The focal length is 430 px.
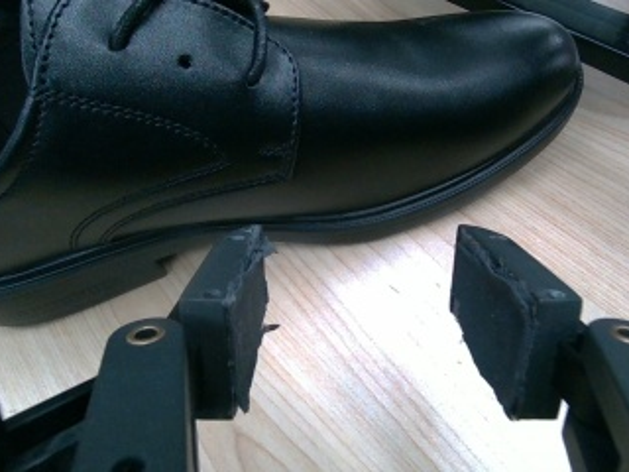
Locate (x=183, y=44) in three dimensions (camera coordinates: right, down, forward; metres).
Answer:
(-0.037, -0.055, 0.123)

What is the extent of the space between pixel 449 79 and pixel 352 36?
0.126 feet

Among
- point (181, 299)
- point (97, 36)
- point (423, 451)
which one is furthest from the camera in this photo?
point (423, 451)

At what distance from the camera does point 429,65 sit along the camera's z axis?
15.5 centimetres

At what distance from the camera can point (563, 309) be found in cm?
6.9

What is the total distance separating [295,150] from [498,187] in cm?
9.8

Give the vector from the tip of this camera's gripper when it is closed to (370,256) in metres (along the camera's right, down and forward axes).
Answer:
(0.012, 0.002, 0.069)

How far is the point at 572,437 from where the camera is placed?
6.6 centimetres

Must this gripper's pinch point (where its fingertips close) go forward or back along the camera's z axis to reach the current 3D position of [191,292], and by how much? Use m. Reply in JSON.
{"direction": "back", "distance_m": 0.038}

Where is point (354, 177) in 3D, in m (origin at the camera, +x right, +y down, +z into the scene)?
(0.015, -0.021, 0.158)

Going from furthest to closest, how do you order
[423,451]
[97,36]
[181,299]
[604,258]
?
[604,258] → [423,451] → [97,36] → [181,299]

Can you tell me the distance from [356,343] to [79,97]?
0.122m

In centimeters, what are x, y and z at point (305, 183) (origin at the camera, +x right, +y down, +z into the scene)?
(-0.3, -1.9, 15.5)

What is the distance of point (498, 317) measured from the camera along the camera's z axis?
8.1 cm

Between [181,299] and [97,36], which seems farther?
[97,36]

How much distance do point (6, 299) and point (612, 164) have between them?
10.00 inches

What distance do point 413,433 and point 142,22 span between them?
15.4 centimetres

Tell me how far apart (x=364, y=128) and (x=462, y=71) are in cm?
4.6

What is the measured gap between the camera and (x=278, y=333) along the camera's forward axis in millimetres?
171

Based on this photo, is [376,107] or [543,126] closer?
[376,107]

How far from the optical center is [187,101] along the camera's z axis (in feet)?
0.415

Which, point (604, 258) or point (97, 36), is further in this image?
point (604, 258)

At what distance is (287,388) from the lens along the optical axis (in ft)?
0.527

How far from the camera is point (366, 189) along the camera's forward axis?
0.164m

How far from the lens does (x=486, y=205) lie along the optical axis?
0.184 m

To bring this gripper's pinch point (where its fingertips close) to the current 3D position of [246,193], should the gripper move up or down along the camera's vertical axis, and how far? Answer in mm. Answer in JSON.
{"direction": "up", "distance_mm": 21}

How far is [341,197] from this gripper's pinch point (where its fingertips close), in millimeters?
56
